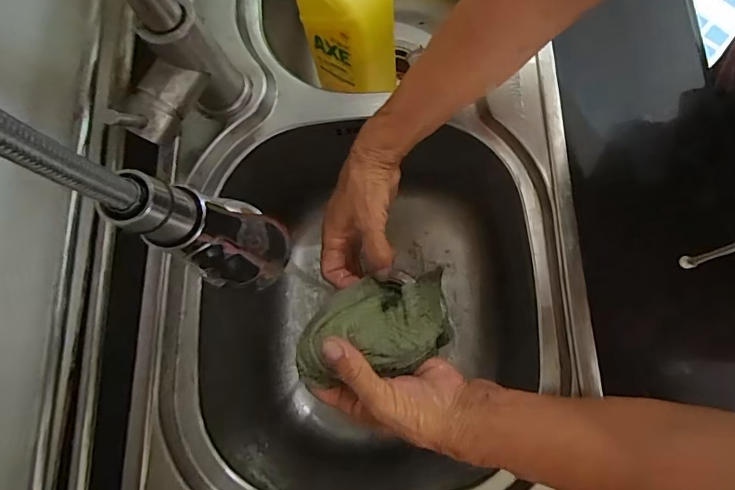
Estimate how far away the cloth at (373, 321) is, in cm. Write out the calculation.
Edges: (296, 346), (450, 322)
Real size: about 12.9 cm
Size in the image = sqrt((450 - 296)^2 + (346 - 322)^2) = 156 px
Focal length: about 470 px
Depth = focal length * real size / size in the image = 470 * 12.9 / 156 = 38.9 cm
